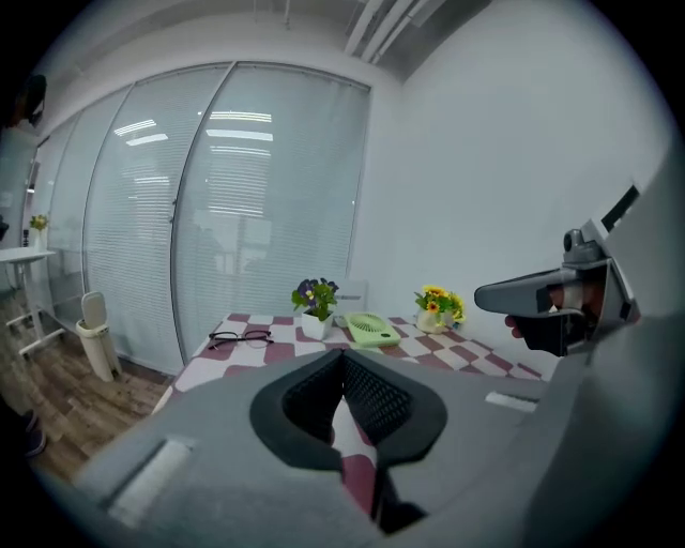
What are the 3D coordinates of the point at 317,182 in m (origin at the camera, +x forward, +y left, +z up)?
(0.869, 0.149, 0.533)

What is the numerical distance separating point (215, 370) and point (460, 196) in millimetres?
943

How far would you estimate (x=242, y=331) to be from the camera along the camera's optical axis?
1.186 feet

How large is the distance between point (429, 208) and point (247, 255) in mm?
997

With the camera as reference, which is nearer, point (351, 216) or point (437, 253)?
point (437, 253)

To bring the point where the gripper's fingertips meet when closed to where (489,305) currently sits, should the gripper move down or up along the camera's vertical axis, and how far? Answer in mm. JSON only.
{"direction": "up", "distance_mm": 24}

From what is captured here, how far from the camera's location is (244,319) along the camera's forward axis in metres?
0.425

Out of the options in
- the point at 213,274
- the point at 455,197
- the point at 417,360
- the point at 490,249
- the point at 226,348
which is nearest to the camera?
the point at 226,348

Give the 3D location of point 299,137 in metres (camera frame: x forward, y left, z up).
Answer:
(0.789, 0.264, 0.821)

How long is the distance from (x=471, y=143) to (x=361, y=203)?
26.06 inches

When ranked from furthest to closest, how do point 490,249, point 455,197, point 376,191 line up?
point 376,191 > point 455,197 > point 490,249

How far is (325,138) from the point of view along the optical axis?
0.836 metres

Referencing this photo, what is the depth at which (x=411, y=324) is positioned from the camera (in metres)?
0.560

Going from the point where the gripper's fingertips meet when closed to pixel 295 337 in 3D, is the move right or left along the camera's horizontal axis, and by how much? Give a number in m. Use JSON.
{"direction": "left", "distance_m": 0.127}

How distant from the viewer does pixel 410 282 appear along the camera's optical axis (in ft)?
2.702

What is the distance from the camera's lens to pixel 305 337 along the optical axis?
393 mm

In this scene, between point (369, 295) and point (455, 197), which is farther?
point (369, 295)

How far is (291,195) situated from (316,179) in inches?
6.90

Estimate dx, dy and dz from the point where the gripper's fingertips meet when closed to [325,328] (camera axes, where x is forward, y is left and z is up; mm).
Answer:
(278, 50, -83)

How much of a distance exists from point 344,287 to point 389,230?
0.487 m

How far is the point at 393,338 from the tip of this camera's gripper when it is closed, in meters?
0.332

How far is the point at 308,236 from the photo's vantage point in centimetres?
90.6

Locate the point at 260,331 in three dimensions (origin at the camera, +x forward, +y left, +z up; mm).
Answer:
(354, 199, -141)

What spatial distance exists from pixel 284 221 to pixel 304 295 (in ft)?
2.072

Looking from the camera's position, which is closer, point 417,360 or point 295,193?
point 417,360

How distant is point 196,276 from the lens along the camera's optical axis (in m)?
0.741

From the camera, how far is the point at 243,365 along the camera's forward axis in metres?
0.250
